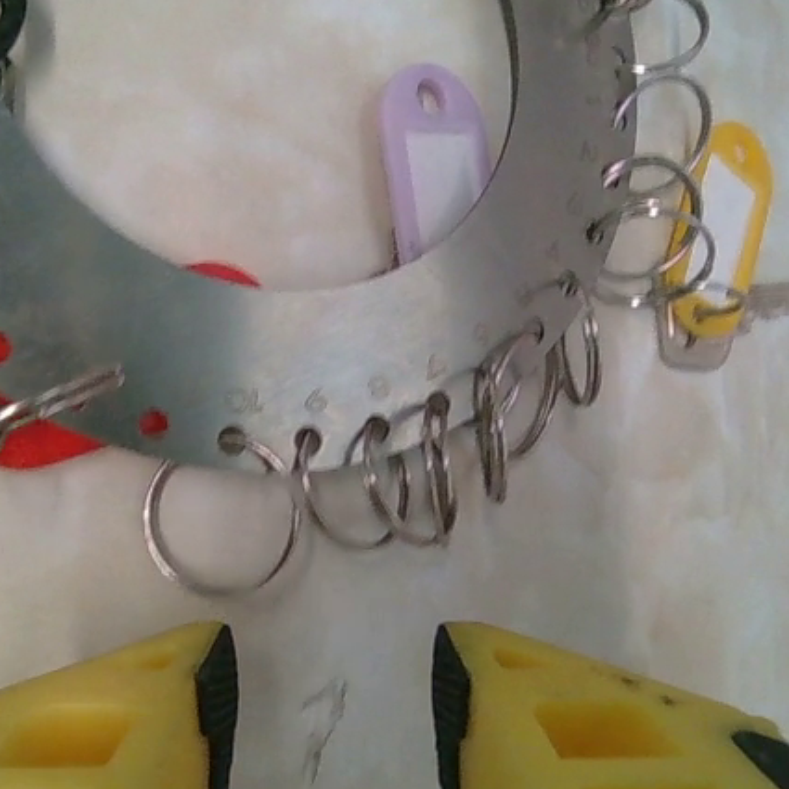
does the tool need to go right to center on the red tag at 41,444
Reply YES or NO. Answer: NO
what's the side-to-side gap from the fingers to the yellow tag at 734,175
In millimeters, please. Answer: 86 mm to the right
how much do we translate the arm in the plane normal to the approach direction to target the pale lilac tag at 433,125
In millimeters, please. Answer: 17 mm to the right; 58 mm up
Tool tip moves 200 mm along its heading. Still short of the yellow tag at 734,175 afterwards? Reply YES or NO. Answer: NO
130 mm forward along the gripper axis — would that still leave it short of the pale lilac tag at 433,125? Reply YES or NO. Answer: NO
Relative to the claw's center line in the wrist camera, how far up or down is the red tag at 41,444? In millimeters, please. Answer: 22 mm up
